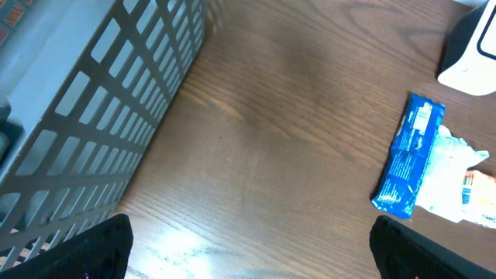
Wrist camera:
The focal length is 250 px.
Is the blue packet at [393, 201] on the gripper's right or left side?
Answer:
right
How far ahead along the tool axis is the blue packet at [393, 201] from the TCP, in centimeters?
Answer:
21.7
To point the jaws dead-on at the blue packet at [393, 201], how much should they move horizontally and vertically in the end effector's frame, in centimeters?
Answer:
right 20.9, then down 16.7
